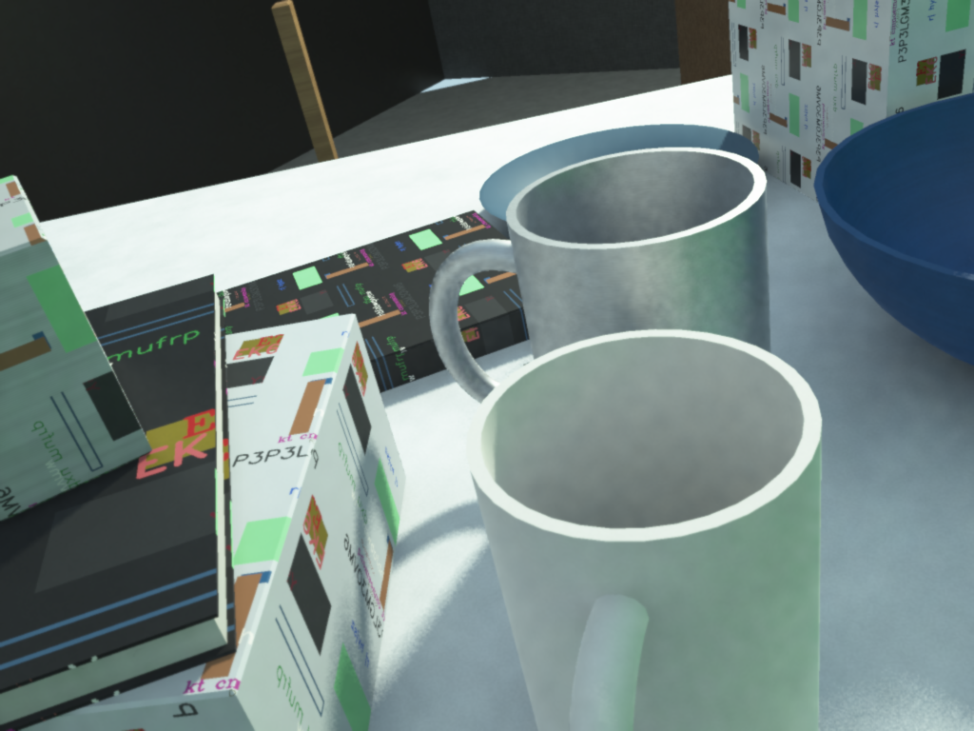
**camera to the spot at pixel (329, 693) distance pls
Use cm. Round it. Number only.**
20

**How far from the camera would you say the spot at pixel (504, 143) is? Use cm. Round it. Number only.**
65

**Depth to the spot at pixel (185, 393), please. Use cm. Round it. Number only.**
23

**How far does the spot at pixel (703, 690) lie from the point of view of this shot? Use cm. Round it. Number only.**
16

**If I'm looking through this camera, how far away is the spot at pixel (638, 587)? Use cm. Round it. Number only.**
15

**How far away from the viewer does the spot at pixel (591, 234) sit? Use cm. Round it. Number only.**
29

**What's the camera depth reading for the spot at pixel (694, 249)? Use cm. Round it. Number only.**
22

